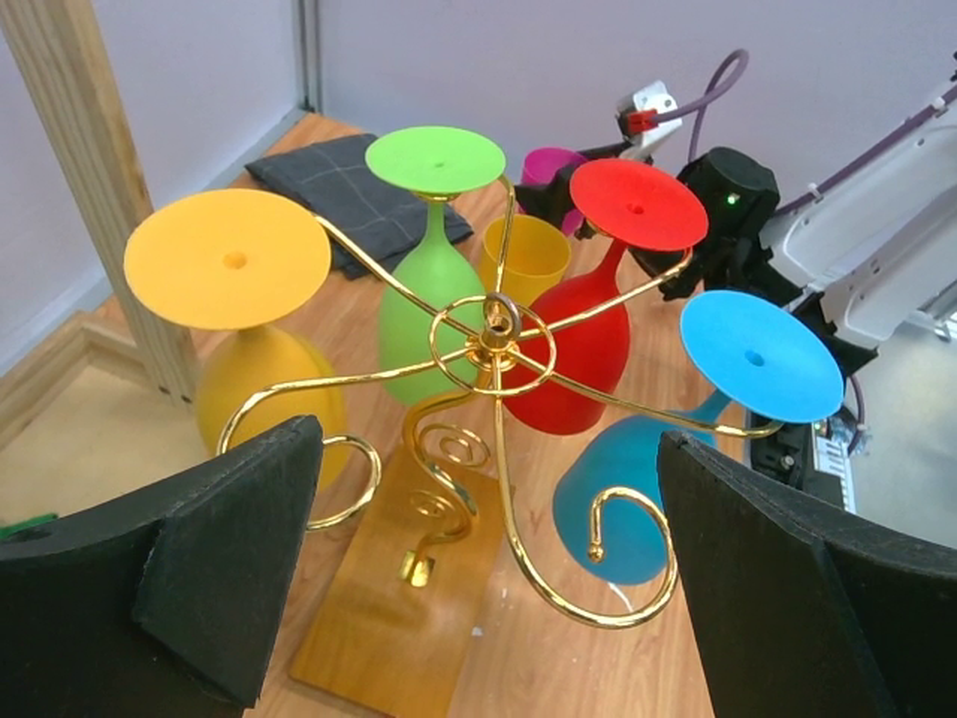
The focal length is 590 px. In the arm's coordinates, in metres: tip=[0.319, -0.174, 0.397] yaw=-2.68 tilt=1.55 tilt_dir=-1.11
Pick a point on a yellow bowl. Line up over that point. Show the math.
Yellow bowl: at (540, 253)
Going straight down, the gripper lands at: (416, 695)
Error right in the picture ≈ 0.078 m
Error up in the picture ≈ 0.369 m
Picture right, in the arm's axes = (cos(yaw), sin(yaw)) = (cos(-2.68), sin(-2.68)) = (-0.895, -0.445)
Picture up, in the arm's axes = (-sin(yaw), cos(yaw)) = (0.445, -0.895)
Move = error right · picture right + error up · picture up = 0.078 · (-0.895, -0.445) + 0.369 · (0.445, -0.895) = (0.094, -0.365) m
Target = tip + move = (0.319, -0.174) + (0.094, -0.365) = (0.413, -0.539) m
Distance to move = √(0.094² + (-0.365)²) = 0.377 m
Lined up already (within 0.02 m)? 0.377 ≥ 0.02, so no
